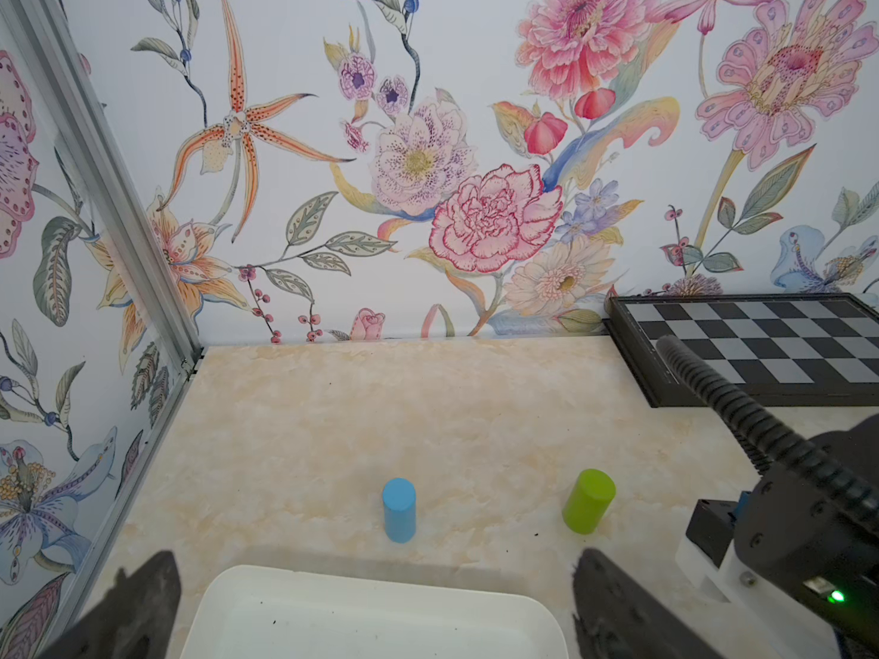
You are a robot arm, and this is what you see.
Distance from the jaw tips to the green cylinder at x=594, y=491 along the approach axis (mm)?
189 mm.
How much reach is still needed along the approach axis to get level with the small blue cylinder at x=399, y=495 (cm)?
19.3 cm.
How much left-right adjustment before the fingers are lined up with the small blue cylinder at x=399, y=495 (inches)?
0.7 in to the right.
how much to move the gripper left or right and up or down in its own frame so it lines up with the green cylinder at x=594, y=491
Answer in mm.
182 mm to the right and 168 mm down.
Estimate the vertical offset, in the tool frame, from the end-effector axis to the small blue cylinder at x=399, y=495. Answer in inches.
7.0 in down.
